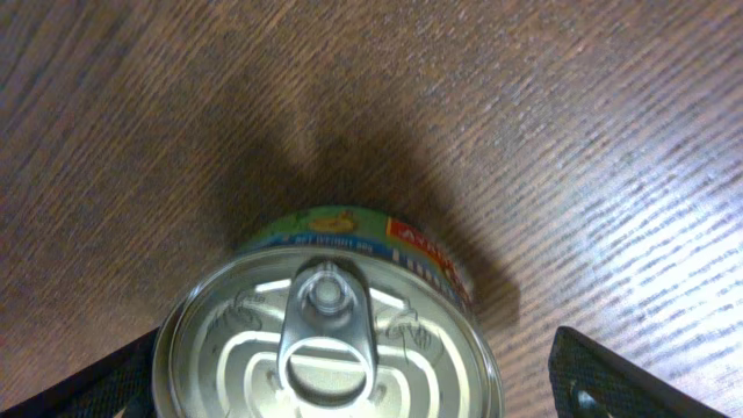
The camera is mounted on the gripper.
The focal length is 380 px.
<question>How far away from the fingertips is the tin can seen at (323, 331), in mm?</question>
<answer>26</answer>
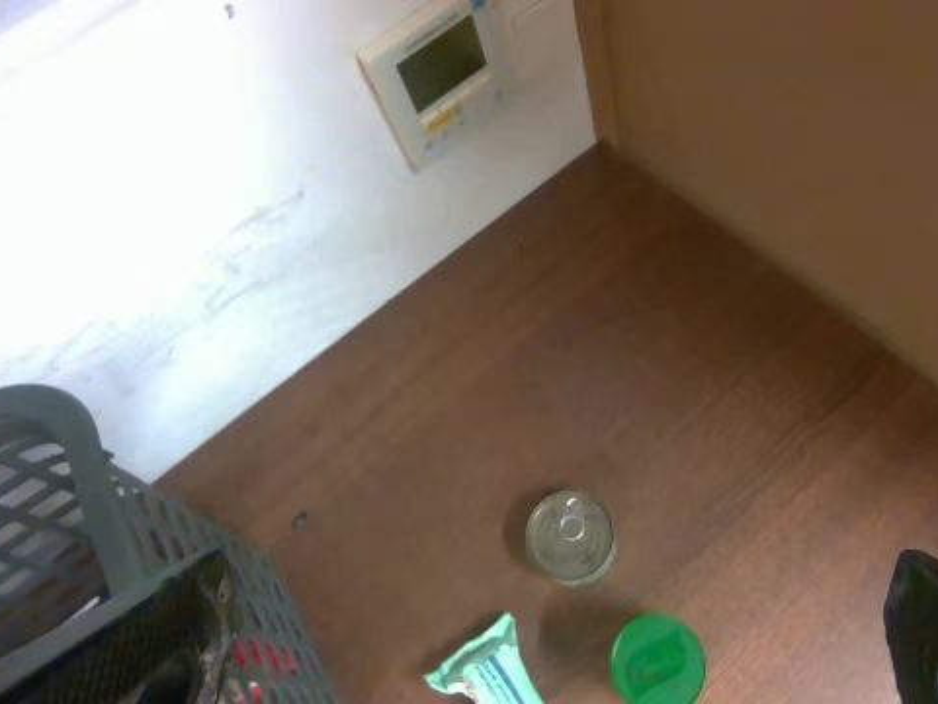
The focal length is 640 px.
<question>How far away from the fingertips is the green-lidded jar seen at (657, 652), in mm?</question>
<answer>389</answer>
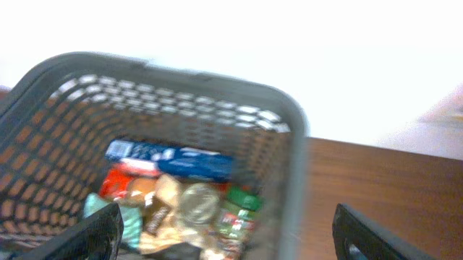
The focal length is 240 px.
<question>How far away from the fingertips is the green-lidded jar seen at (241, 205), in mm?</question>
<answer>341</answer>
